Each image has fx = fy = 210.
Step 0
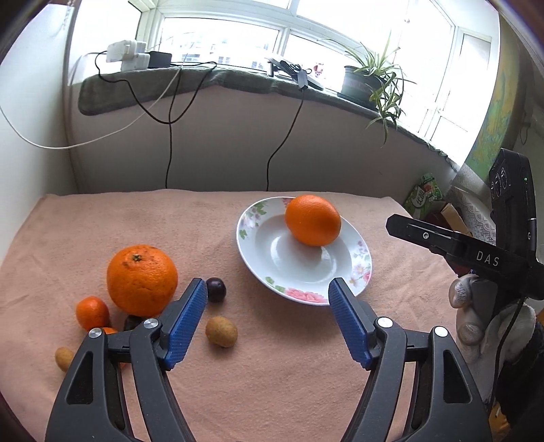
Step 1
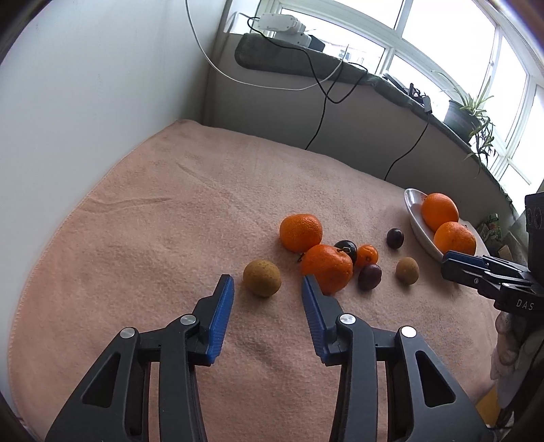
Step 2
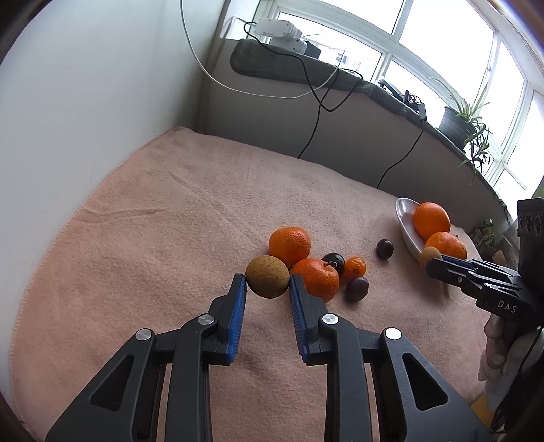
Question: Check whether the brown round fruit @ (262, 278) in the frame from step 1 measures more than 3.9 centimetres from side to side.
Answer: no

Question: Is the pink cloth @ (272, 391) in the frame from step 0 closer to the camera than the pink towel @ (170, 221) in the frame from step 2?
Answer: yes

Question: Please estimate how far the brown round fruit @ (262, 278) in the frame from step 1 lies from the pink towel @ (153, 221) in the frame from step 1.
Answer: 10.7 centimetres

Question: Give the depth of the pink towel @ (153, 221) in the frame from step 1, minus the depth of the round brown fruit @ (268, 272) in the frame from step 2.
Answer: 5.0 centimetres

